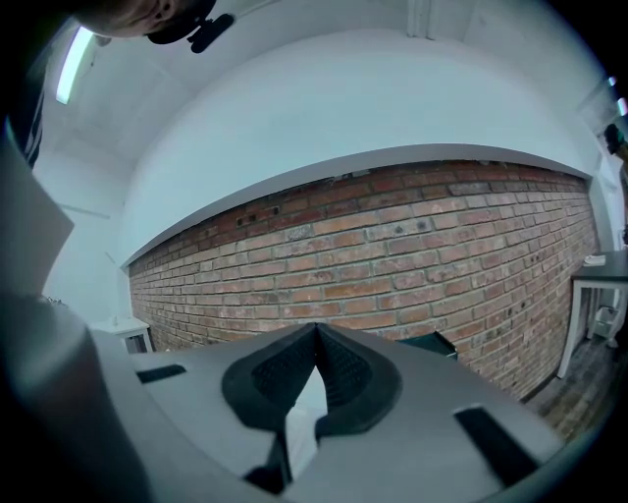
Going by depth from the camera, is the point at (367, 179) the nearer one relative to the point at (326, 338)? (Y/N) N
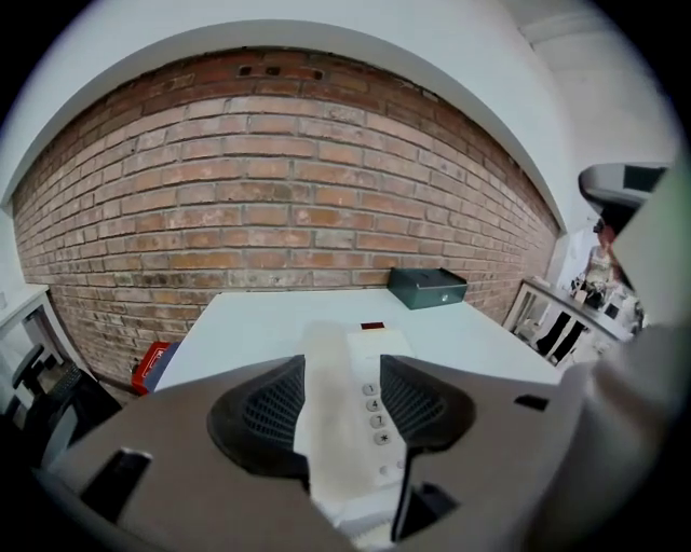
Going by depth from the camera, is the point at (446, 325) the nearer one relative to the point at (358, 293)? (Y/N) Y
